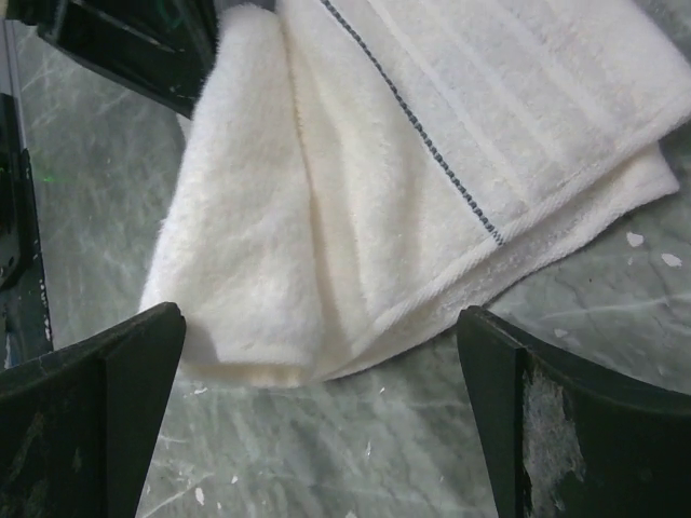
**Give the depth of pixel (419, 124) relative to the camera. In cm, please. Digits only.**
16.7

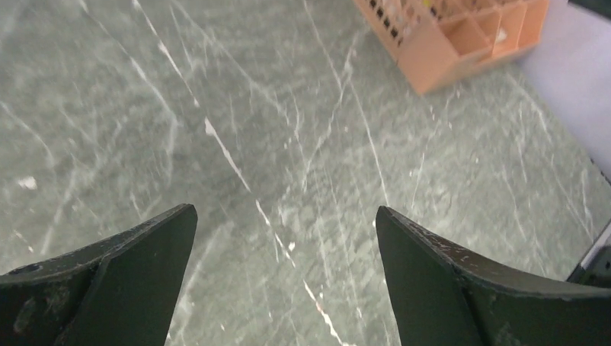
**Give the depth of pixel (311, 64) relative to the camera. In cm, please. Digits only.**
46.6

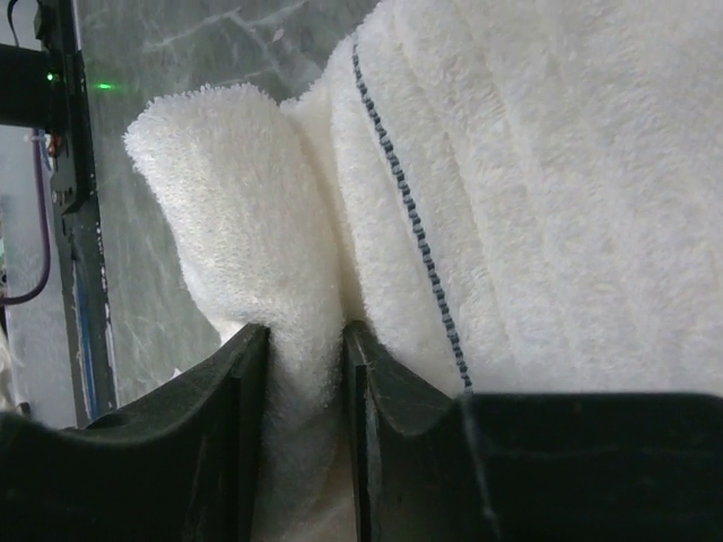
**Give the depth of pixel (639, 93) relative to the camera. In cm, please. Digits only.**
8.1

